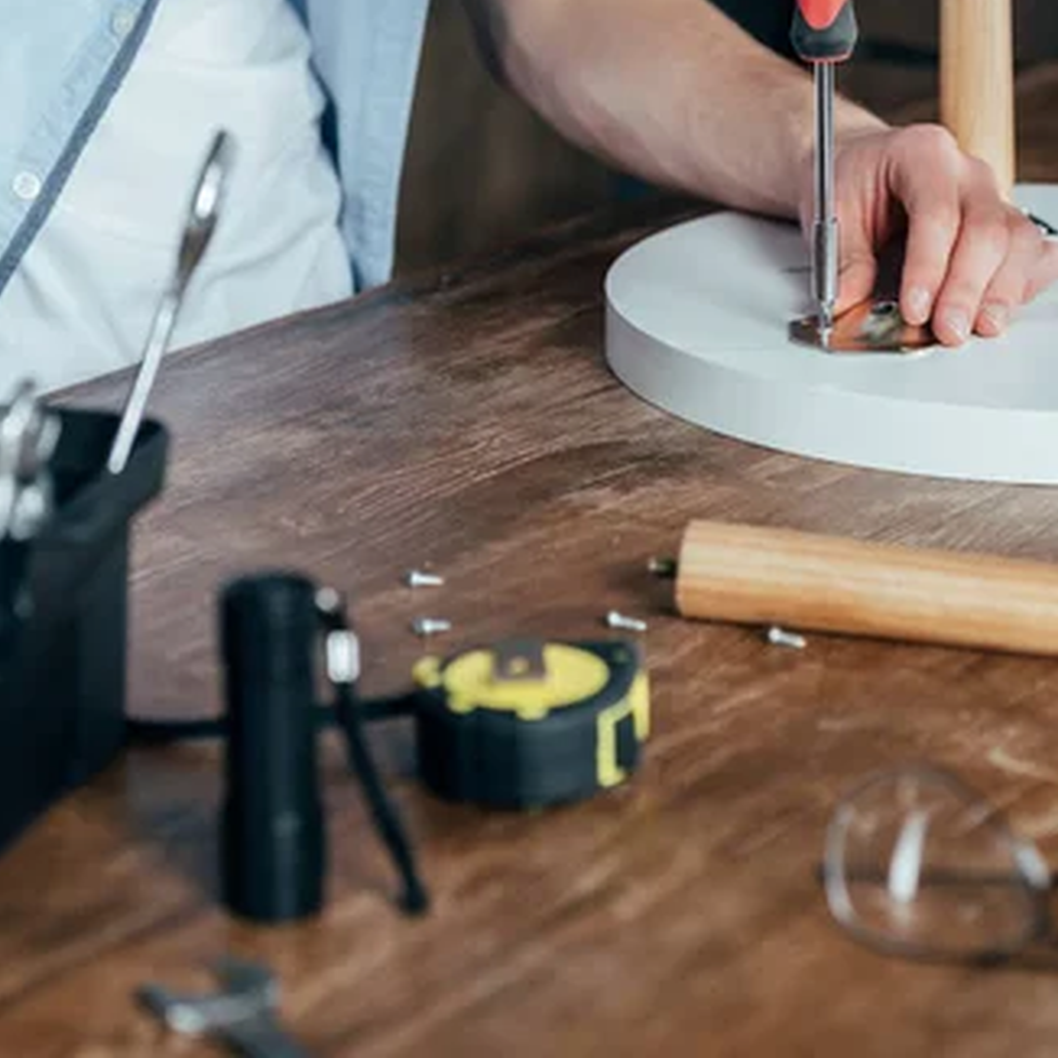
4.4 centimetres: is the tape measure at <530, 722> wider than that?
yes
